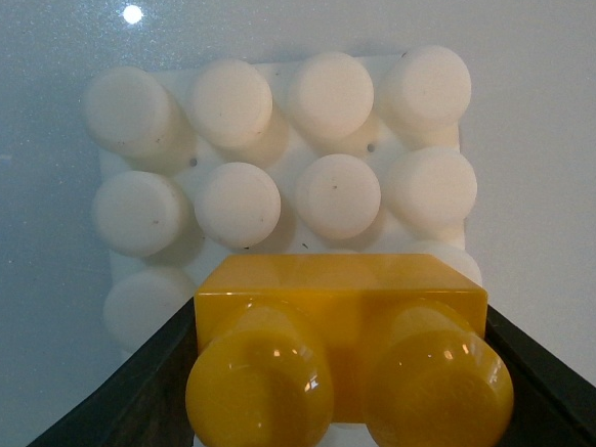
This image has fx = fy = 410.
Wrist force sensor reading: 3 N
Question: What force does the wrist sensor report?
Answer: 3 N

Question: Work out how far the point at (x=174, y=206) is from the camera's viewpoint. (Unit: meters)
Answer: 0.124 metres

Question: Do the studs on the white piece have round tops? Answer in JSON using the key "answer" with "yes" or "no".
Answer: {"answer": "yes"}

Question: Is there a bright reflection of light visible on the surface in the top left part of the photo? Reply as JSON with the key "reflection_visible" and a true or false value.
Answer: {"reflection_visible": true}

Question: Check whether the distance from the camera to the point at (x=453, y=28) is below 0.2 metres. True or false?
Answer: True

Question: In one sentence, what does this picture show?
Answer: A glossy yellow-orange piece with two rounded knobs is near the camera, above a white studded piece that rests on a smooth pale surface.

